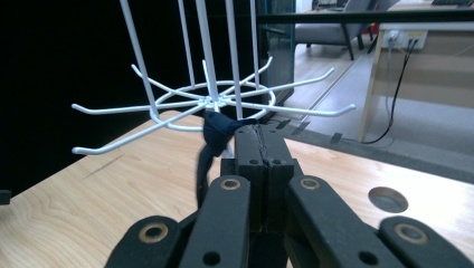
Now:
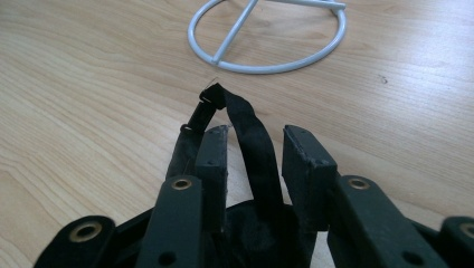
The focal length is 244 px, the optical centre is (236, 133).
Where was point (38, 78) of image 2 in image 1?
out of view
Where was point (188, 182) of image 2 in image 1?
on the gripper
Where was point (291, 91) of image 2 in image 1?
out of view
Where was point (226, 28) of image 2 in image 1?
hidden
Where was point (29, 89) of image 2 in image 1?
out of view
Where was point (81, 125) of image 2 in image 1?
out of view
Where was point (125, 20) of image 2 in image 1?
hidden
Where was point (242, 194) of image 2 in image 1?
out of view
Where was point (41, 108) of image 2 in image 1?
out of view
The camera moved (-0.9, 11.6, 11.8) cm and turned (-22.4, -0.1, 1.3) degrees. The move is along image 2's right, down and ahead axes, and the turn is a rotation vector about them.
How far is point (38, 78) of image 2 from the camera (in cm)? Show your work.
In image 1: out of view, so can't triangulate
Depth by eye ≈ 21.0 cm
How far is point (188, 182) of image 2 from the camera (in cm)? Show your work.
In image 1: it moves with the camera, so can't triangulate
Depth by eye ≈ 7.0 cm
